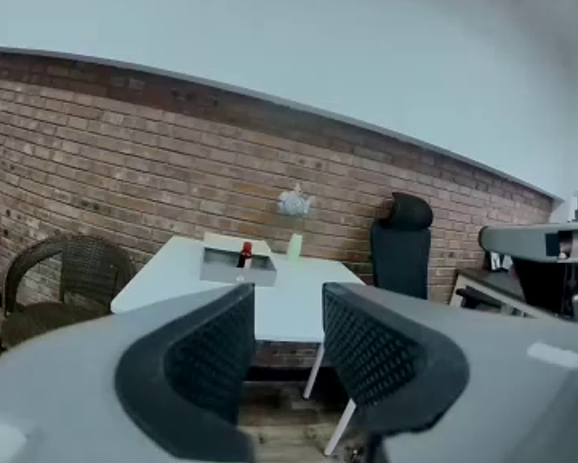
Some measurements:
- What margin of depth does the bottle near column 248, row 253 have over point column 396, row 370 in mm?
= 766
- What's the camera depth reading for point column 356, row 257 in mm?
= 1281
- From where this photo was taken, how far away is point column 146, row 12 in mm?
= 652
